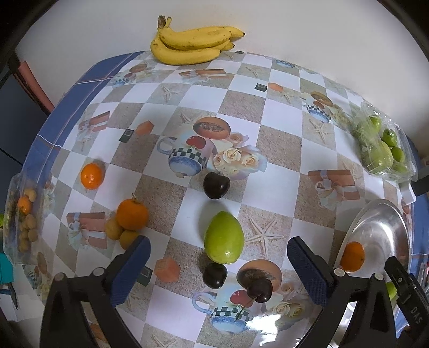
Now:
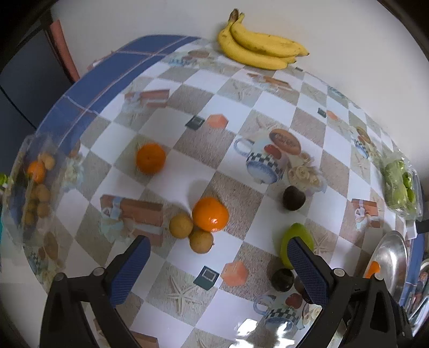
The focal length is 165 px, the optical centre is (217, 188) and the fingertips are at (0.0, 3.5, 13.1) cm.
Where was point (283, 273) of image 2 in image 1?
[212, 267]
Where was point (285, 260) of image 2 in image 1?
[211, 254]
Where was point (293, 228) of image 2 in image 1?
[218, 217]
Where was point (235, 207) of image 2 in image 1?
[159, 205]
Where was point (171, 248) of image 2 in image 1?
[113, 249]
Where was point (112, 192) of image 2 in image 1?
[73, 210]
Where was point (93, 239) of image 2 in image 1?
[65, 250]
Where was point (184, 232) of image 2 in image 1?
[113, 233]
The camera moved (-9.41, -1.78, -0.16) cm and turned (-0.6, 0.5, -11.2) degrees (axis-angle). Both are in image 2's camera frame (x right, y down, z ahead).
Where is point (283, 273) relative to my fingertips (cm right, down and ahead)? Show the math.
Same point in image 1: (212, 267)
Lens distortion: too large to triangulate
Estimated depth ≈ 15.2 cm
Right of the camera ≈ 7.1 cm
Down from the camera ≈ 9.2 cm
Offset = (right, down, depth) - fingertips = (7.1, 9.2, 15.2) - (0.0, 3.5, 13.1) = (7.1, 5.7, 2.1) cm
If I closed now, would that point be between the fingertips? no
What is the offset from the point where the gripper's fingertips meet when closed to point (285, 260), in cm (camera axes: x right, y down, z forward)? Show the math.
Same point in image 1: (211, 254)
Lens distortion: too large to triangulate
Estimated depth ≈ 15.1 cm
Right of the camera ≈ 7.2 cm
Down from the camera ≈ 7.6 cm
Offset = (right, down, depth) - fingertips = (7.2, 7.6, 15.1) - (0.0, 3.5, 13.1) = (7.2, 4.1, 2.0) cm
If I closed now, would that point be between the fingertips? no
